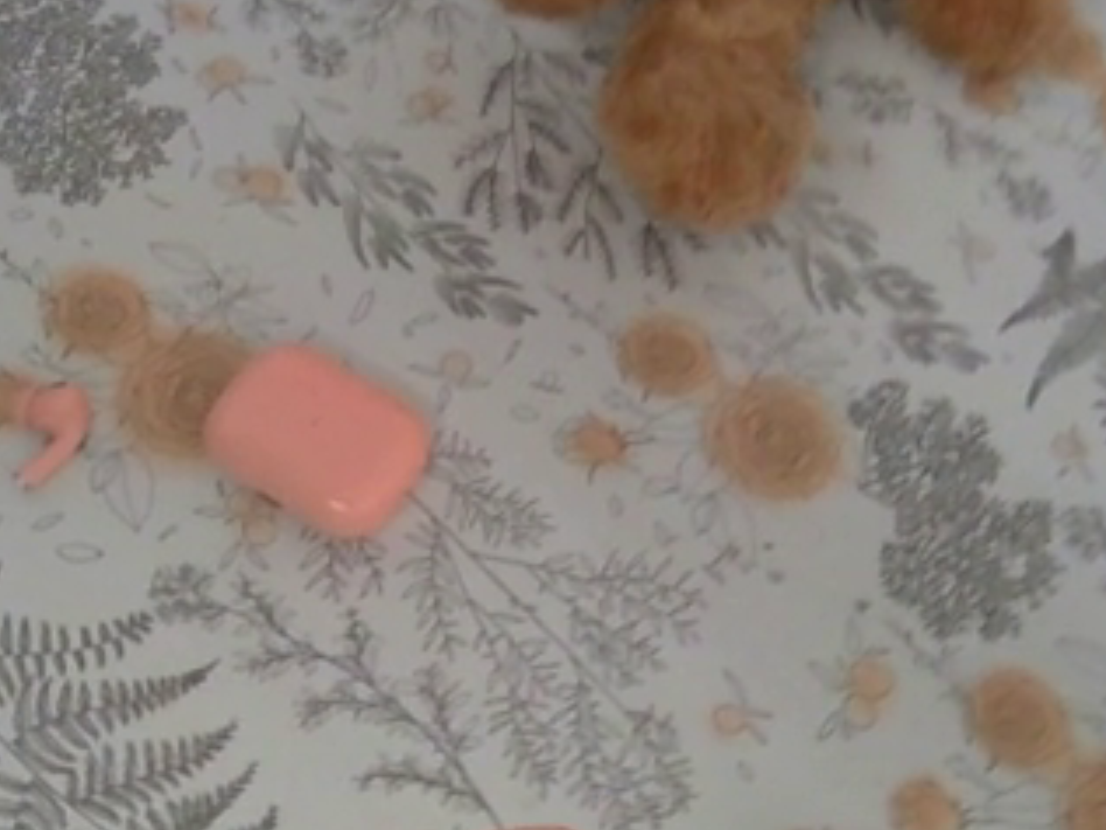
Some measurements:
[request] Which vertical edge of the frame is not the closest one to the pink case located at (306, 432), left or right?
[reply] Right.
[request] Suppose the image is mirrored across its vertical midline. Is the pink case located at (306, 432) then left or right of centre?
[reply] Right.
